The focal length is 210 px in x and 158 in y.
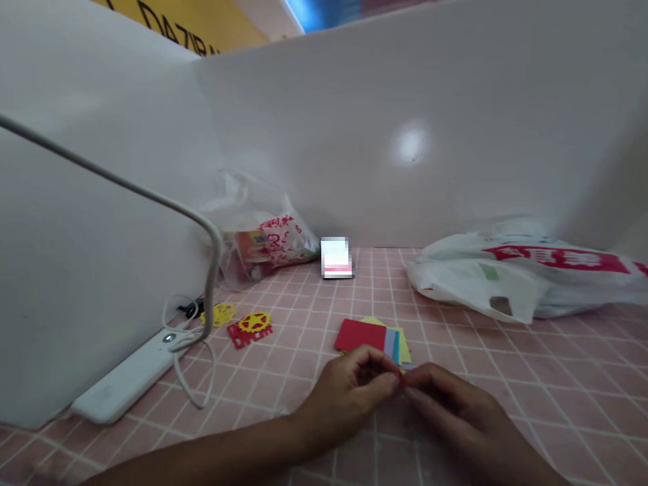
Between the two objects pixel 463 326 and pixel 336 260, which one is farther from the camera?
pixel 336 260

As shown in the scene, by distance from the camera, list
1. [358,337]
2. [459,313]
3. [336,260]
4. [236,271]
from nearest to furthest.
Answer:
1. [358,337]
2. [459,313]
3. [236,271]
4. [336,260]

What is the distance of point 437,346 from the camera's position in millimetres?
330

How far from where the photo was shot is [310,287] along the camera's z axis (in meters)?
0.488

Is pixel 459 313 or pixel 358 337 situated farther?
pixel 459 313

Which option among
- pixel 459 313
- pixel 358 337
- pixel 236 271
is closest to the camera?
pixel 358 337

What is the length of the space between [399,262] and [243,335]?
0.430 meters

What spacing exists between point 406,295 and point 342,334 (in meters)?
0.180

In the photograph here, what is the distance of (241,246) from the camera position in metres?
0.480

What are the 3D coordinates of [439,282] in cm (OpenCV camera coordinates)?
(18.5, 8.4, 35.0)

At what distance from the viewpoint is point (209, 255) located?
47.6 cm

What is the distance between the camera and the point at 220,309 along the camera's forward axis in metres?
0.430

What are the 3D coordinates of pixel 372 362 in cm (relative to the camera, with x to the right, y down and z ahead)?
(5.7, 19.1, 25.1)

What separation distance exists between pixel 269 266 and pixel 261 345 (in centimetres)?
23.3

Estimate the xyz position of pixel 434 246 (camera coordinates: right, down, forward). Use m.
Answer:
(0.263, 0.012, 0.524)

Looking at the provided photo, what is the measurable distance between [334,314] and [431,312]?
0.177m

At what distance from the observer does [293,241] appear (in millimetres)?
487

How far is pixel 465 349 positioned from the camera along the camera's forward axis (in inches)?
12.77

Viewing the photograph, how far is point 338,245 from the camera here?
584 millimetres

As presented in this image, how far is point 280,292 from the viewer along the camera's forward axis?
0.477 metres

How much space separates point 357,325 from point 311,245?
271mm

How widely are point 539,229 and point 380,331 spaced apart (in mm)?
495

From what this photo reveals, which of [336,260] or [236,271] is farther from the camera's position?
[336,260]
